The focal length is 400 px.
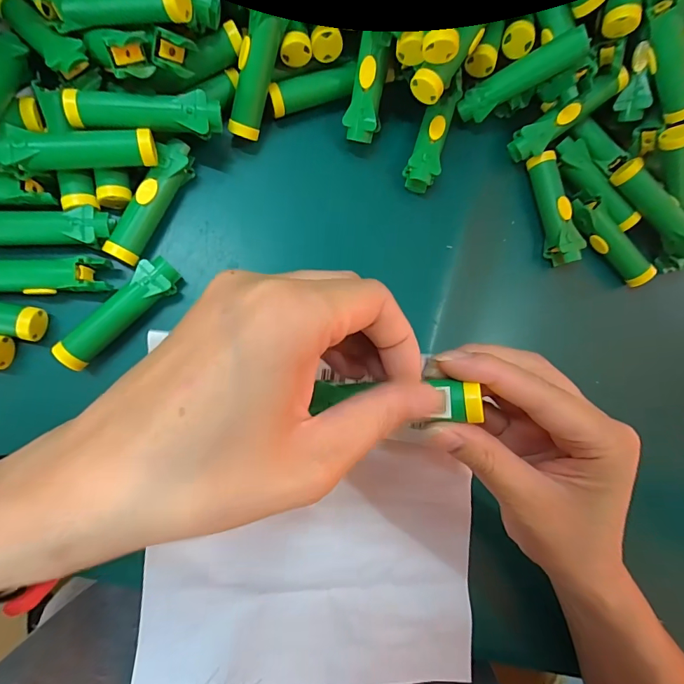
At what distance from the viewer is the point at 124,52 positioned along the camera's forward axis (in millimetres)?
211

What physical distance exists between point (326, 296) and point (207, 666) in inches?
10.02

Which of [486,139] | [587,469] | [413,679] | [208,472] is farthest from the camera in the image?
[486,139]

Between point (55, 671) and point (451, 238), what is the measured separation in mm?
360

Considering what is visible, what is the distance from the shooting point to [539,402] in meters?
0.163

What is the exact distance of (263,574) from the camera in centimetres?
25.3

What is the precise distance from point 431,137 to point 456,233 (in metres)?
0.069

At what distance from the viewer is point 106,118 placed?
22.3cm

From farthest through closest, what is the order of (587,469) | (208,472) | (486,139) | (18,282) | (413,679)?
1. (486,139)
2. (413,679)
3. (18,282)
4. (587,469)
5. (208,472)

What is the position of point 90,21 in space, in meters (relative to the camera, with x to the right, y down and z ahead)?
(-0.134, -0.170, 0.214)

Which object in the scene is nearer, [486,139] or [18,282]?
[18,282]

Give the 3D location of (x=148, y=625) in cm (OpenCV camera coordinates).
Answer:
(-11.7, 17.1, 24.3)

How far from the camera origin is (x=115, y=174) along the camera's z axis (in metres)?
0.244

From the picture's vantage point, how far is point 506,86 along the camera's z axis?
26.3 centimetres

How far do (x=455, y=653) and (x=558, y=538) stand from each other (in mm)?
149

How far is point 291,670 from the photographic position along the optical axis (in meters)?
0.249

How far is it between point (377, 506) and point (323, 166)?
0.240 meters

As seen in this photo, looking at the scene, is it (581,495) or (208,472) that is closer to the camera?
(208,472)

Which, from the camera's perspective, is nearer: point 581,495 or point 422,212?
point 581,495

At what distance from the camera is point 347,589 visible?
0.857ft

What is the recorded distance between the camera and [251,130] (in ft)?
0.845

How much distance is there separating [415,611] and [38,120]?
382 mm

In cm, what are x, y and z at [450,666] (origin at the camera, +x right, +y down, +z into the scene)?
(7.1, 21.1, 26.2)
